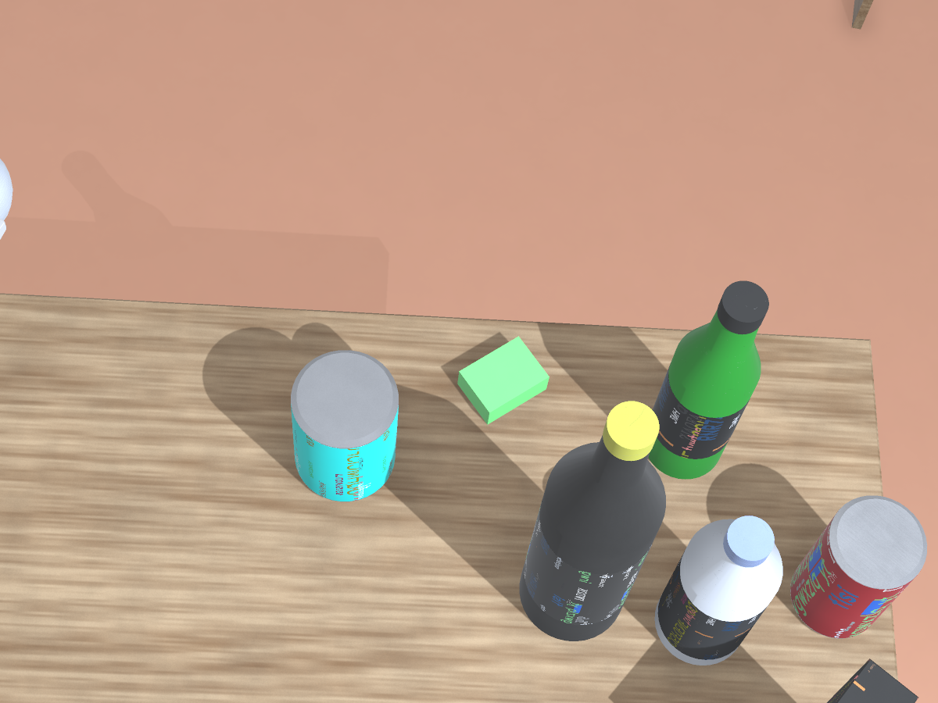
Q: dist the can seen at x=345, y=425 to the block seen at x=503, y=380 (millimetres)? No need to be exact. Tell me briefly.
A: Somewhere around 164 mm.
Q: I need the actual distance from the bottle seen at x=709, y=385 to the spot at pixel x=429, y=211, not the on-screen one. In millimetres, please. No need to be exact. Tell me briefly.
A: Straight line: 1350 mm.
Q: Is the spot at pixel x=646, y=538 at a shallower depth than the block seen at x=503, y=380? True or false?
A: true
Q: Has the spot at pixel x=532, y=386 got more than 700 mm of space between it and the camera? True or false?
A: true
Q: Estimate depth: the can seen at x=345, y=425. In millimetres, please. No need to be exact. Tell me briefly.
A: Depth: 1183 mm.
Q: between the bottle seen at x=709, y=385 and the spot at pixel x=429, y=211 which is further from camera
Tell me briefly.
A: The spot at pixel x=429, y=211 is more distant.
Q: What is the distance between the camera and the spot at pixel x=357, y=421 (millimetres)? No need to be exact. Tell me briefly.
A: Depth: 1185 mm.
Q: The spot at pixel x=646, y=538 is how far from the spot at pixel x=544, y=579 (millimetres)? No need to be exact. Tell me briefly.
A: Estimated: 109 mm.
